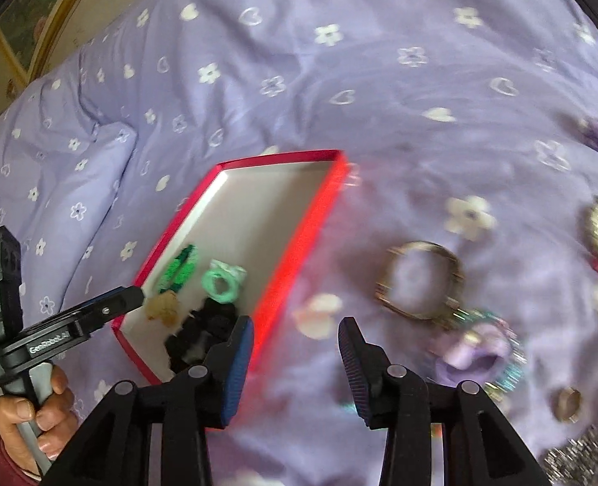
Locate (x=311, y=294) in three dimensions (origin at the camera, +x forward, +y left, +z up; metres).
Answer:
(0.200, -0.010, -0.040)

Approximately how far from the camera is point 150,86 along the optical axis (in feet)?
1.50

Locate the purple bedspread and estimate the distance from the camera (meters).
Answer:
(372,74), 0.323 meters

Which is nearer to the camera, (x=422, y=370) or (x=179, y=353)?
(x=422, y=370)

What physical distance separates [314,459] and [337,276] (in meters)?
0.14

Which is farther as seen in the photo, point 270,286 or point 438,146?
point 438,146

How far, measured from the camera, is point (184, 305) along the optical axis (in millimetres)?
255

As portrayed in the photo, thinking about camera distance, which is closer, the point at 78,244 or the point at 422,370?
the point at 422,370

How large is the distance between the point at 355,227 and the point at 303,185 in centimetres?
9.4

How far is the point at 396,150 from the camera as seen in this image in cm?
24.7

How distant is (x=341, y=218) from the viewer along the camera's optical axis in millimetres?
235

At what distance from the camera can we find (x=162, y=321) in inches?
9.77

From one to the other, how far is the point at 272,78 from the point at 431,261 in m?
0.40

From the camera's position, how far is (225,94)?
0.42 metres

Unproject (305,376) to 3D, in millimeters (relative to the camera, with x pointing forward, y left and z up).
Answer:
(157, -5, -90)

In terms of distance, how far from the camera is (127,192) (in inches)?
21.12

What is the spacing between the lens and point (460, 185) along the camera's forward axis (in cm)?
18.9

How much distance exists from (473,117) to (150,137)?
675mm

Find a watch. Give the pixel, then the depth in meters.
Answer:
[420,281], 0.167 meters
